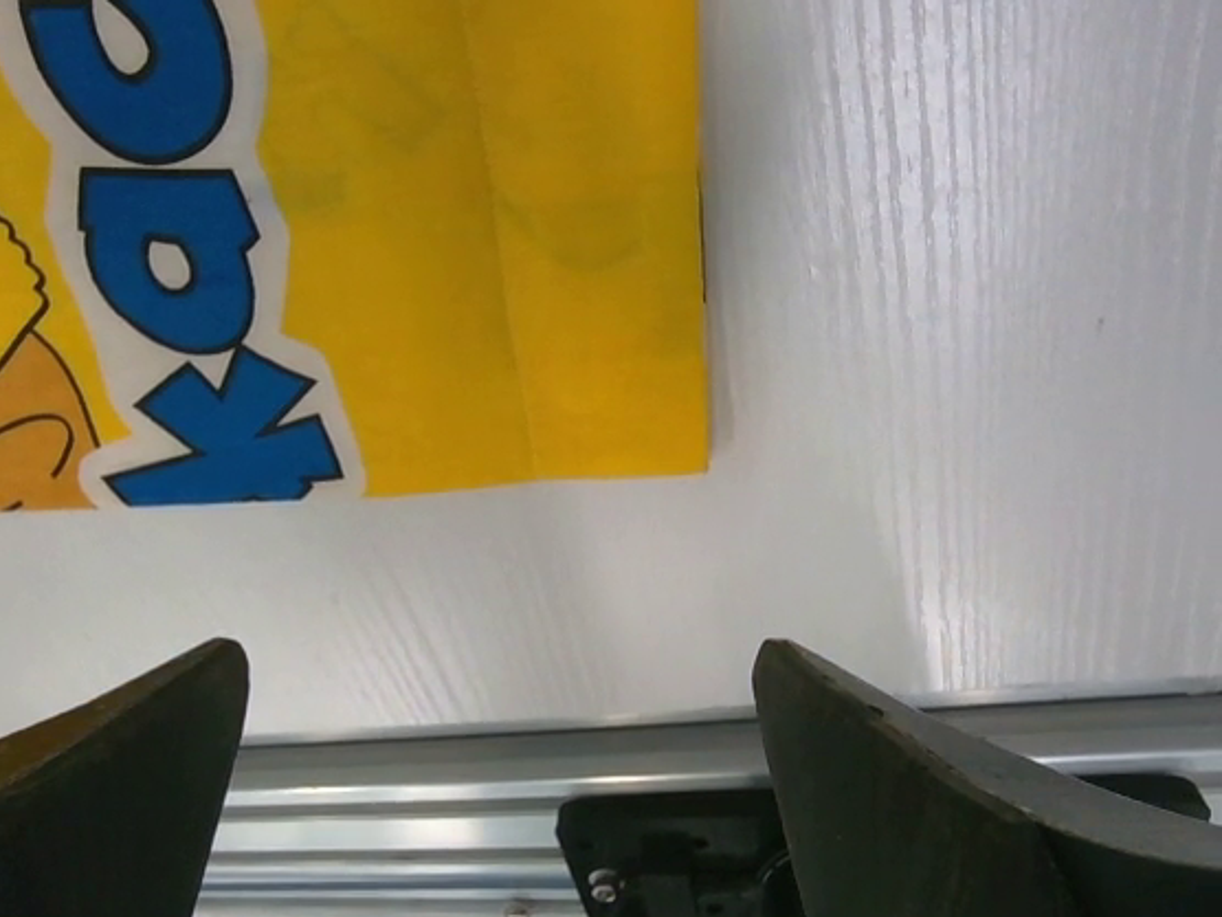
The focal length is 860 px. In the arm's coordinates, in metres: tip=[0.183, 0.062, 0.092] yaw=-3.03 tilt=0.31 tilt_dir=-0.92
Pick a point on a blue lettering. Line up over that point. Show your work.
Blue lettering: at (154, 115)
Where the gripper would land: (555, 431)
Gap right in the picture ≈ -0.088 m
Gap up in the picture ≈ 0.070 m
Picture right, in the arm's axes = (cos(yaw), sin(yaw)) = (cos(-3.03), sin(-3.03)) = (-0.994, -0.111)
Picture up, in the arm's axes = (-sin(yaw), cos(yaw)) = (0.111, -0.994)
Move = gap right * picture right + gap up * picture up = -0.088 * (-0.994, -0.111) + 0.070 * (0.111, -0.994) = (0.095, -0.060) m
Goal = tip + move = (0.183, 0.062) + (0.095, -0.060) = (0.278, 0.002) m
Distance to move = sqrt(0.095^2 + (-0.060)^2) = 0.112 m
Lined up to begin with (within 0.02 m)? 0.112 >= 0.02, so no
